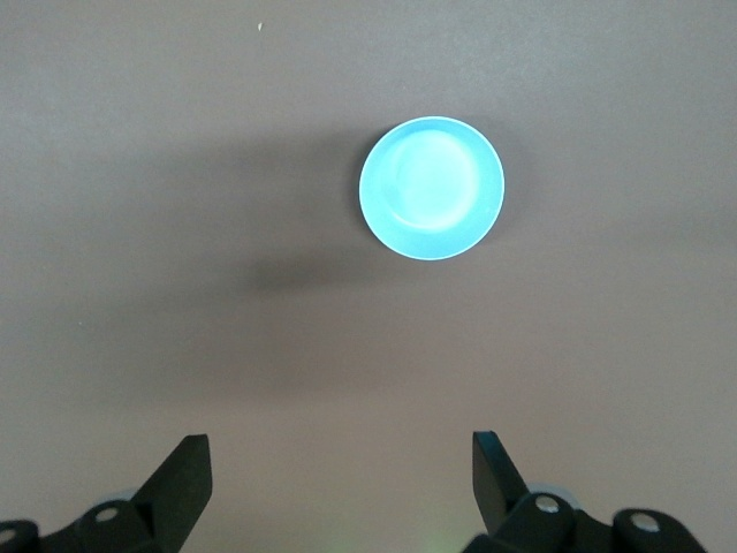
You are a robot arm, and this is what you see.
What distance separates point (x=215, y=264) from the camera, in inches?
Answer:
The camera is 17.8 inches from point (x=215, y=264).
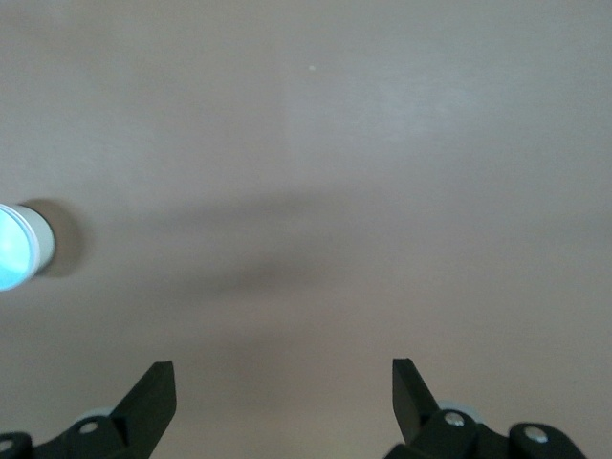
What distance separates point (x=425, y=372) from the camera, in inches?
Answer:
The camera is 21.1 inches from point (x=425, y=372).
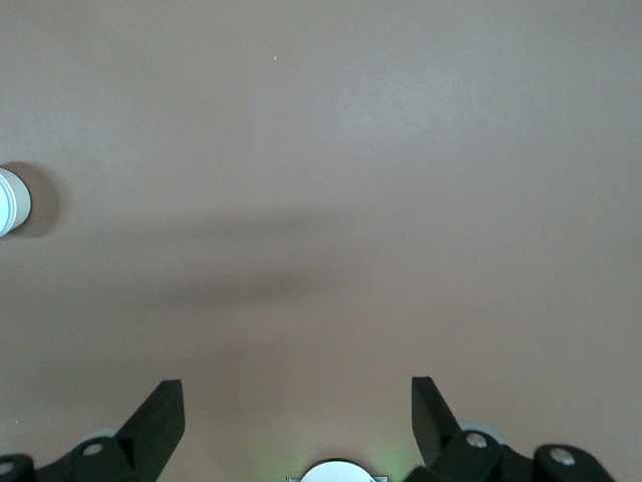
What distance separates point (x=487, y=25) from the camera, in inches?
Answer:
The camera is 21.3 inches from point (x=487, y=25).
